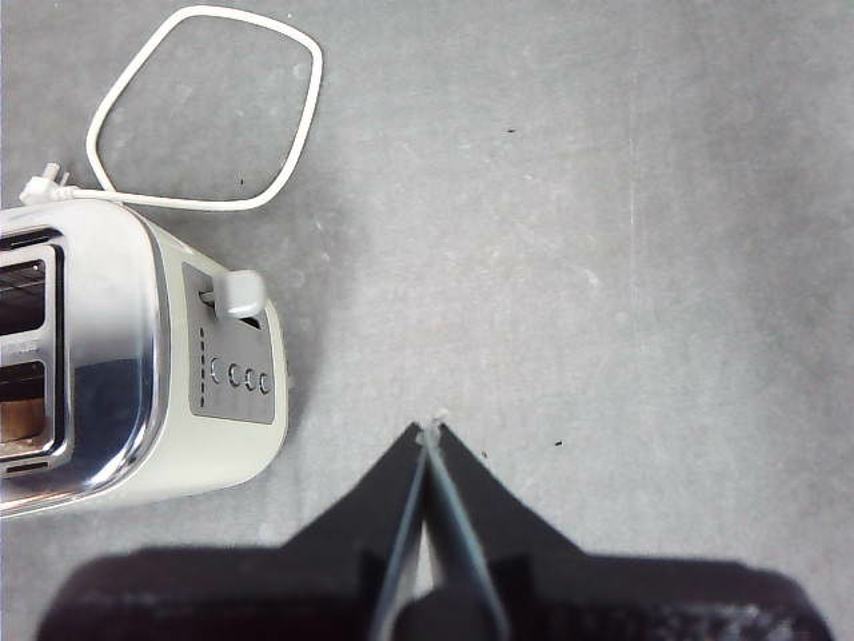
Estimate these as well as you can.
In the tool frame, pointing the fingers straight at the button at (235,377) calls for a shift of 12.0 cm left and 9.1 cm down.
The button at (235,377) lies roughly 25.8 cm from the fingertips.
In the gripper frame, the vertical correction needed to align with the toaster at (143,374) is 5.6 cm down.
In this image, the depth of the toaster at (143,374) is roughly 28.7 cm.
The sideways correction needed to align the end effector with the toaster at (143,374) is 13.9 cm left.
